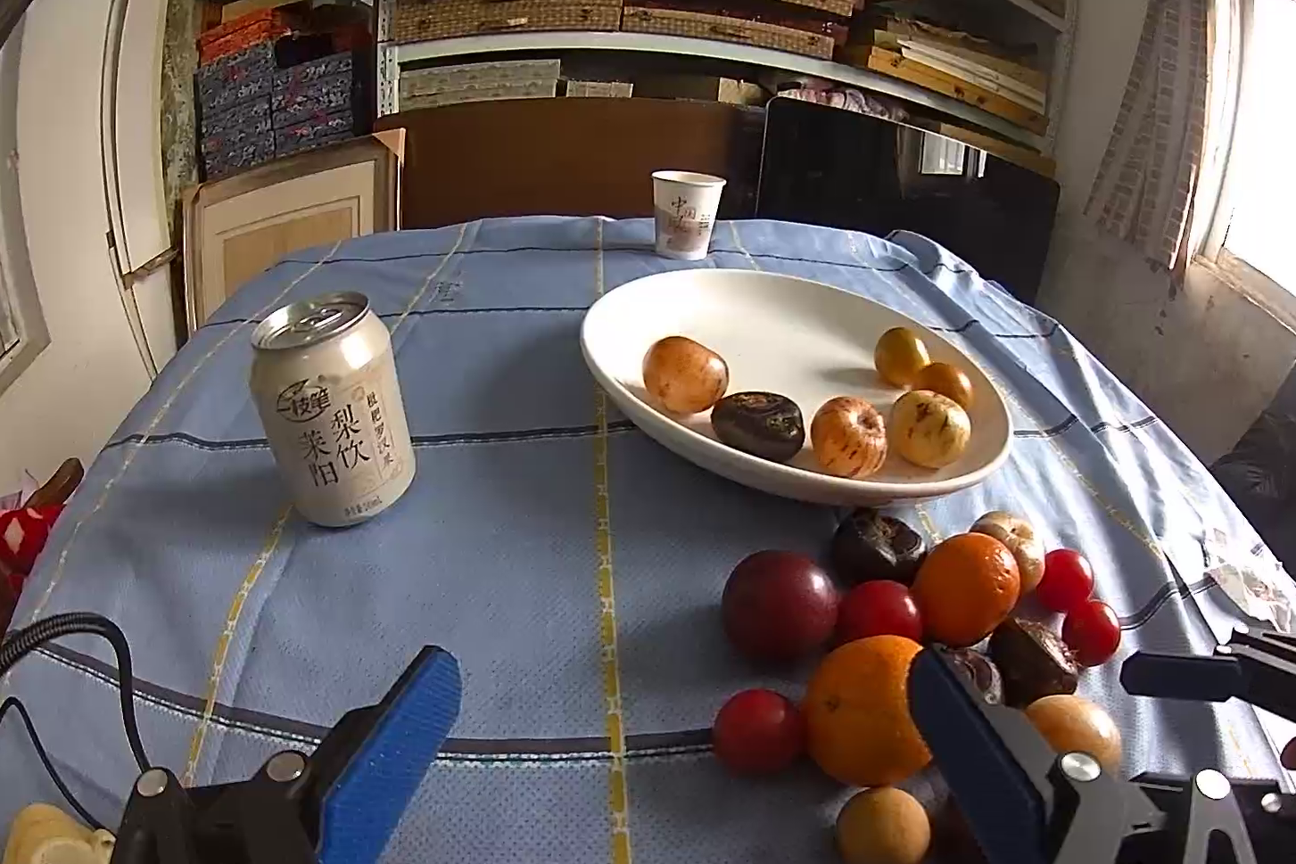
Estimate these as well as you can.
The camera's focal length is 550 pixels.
**The dark plum less wide than 70 mm? Answer yes or no.**
yes

**Nearer to camera: the dark plum, or the paper cup?**
the dark plum

**Identify whichever of the orange and the white plate lies farther from the camera.**
the white plate

**Depth to the pale drink can, please. No need to be exact.**
177 mm

